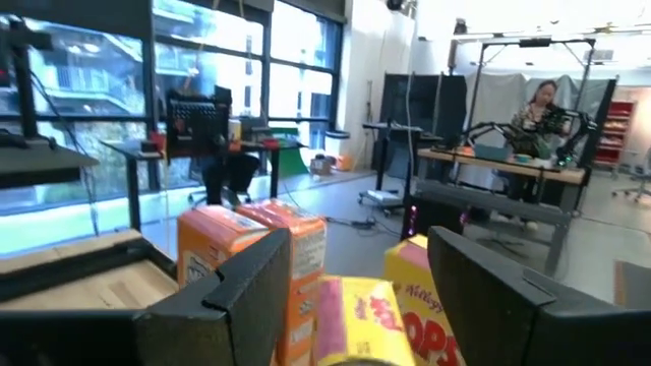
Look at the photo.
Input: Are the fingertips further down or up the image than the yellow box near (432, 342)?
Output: up
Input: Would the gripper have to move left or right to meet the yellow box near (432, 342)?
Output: right
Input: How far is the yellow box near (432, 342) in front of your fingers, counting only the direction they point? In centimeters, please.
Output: 5.8cm
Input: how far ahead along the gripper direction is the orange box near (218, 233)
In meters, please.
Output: 0.098m
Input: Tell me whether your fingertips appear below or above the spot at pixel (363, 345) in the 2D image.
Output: above
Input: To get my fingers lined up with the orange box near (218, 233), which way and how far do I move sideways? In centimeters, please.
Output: left: 8.7cm
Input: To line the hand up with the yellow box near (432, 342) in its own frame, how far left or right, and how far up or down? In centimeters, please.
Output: right: 5.1cm / down: 10.6cm
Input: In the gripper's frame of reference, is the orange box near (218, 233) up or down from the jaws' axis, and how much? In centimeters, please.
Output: down: 5.3cm
